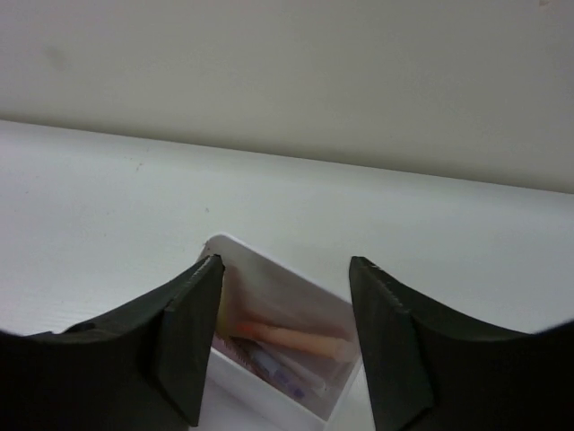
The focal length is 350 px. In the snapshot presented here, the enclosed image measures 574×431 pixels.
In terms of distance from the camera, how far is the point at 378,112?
0.356m

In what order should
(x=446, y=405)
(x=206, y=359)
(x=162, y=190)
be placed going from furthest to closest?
(x=162, y=190), (x=206, y=359), (x=446, y=405)

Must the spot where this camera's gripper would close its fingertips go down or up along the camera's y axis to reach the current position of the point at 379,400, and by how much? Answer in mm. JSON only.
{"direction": "down", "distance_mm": 32}

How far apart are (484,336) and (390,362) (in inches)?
1.21

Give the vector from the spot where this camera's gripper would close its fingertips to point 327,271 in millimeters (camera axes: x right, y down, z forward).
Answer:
(40, 32, 175)

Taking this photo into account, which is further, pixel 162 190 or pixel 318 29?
pixel 162 190

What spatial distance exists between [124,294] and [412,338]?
0.286m

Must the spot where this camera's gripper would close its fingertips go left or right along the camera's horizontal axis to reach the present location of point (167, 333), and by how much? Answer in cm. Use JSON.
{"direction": "left", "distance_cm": 2.8}

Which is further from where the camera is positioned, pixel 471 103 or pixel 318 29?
pixel 471 103

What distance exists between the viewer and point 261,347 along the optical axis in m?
0.224

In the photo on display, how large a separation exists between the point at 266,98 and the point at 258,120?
1.25 inches

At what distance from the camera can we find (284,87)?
1.139ft

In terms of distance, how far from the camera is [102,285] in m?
0.306

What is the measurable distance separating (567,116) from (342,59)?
22.0 cm

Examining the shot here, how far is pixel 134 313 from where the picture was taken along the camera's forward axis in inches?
3.36

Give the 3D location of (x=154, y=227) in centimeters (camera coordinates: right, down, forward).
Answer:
(-12.6, 1.3, 34.5)

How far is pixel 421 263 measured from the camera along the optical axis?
333mm

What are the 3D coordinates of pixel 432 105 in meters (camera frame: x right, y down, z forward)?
(0.144, -0.105, 0.340)

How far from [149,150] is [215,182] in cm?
9.4

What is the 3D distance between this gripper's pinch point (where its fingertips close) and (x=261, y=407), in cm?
12.1

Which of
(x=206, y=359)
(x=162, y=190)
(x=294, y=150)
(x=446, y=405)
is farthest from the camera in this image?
(x=294, y=150)

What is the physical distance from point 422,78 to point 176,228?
0.887 feet

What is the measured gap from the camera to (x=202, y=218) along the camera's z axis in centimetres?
35.3

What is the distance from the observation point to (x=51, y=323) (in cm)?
28.4

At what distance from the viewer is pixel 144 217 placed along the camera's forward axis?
0.351 m

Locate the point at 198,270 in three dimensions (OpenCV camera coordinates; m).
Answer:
(-0.030, 0.020, 0.123)
